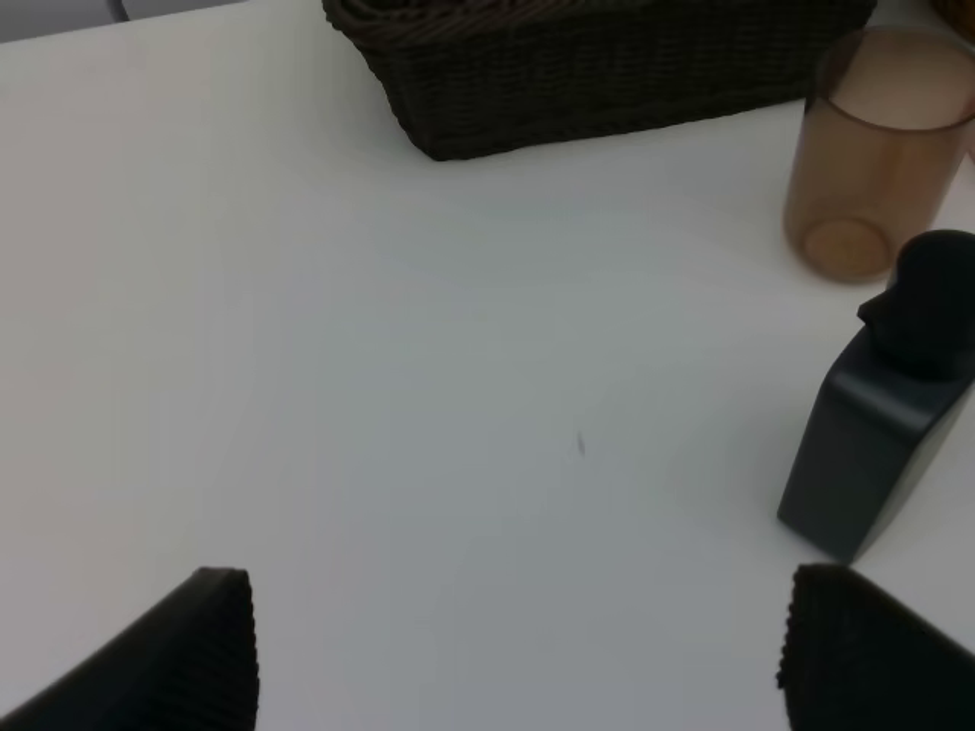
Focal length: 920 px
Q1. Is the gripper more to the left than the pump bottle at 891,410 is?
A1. yes

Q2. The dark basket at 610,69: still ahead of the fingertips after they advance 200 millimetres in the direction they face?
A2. yes

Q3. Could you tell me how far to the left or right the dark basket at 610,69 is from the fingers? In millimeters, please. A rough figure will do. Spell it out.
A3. right: fifty-five millimetres

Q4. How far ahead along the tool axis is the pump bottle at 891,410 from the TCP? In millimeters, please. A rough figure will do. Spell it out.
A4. one hundred forty-nine millimetres

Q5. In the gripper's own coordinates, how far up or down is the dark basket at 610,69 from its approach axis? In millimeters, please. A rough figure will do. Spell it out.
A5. up: thirty-three millimetres

